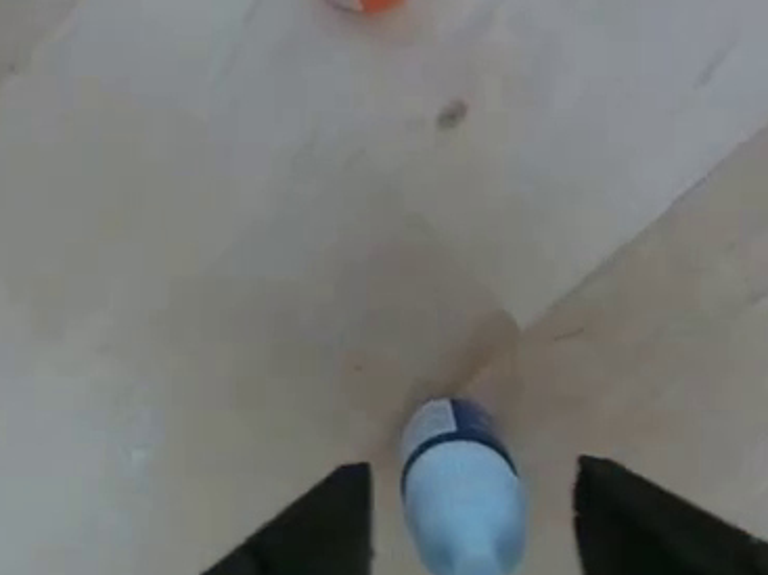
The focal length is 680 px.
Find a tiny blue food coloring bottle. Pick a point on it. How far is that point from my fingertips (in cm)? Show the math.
Where the fingertips would meet: pixel (468, 477), depth ≈ 11.0 cm
Tiny blue food coloring bottle: pixel (461, 490), depth ≈ 9.6 cm
Ahead = object depth − fingertip depth = 9.6 − 11.0 = -1.4 cm
Right of the fingertips ≈ -0.2 cm
Down from the fingertips ≈ 0.0 cm
Total distance = √(ahead² + right² + down²) = √((-1.4)² + (-0.2)² + 0.0²) = 1.4 cm
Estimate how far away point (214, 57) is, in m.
0.12
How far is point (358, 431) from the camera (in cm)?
13.1
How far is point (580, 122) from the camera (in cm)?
12.0
